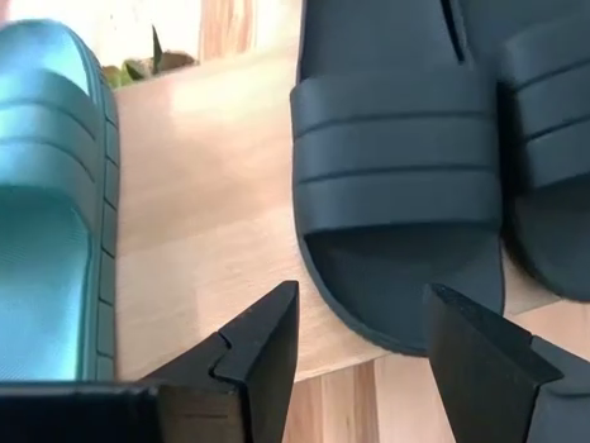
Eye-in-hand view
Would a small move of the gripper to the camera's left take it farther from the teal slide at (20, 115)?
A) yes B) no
B

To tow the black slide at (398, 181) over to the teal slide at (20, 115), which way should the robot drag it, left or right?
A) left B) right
A

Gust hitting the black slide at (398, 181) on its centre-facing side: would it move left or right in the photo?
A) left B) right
B

